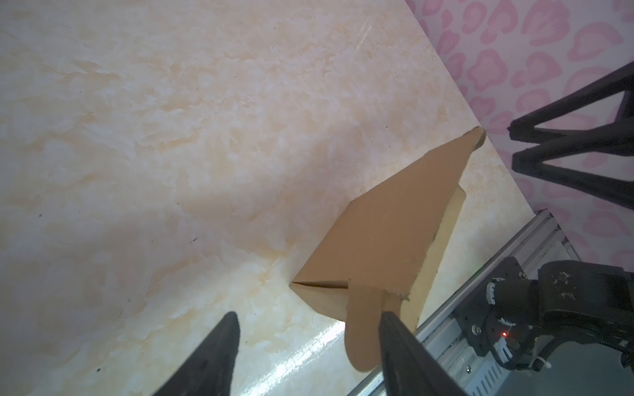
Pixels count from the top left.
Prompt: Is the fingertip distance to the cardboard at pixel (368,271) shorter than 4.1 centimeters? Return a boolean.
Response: False

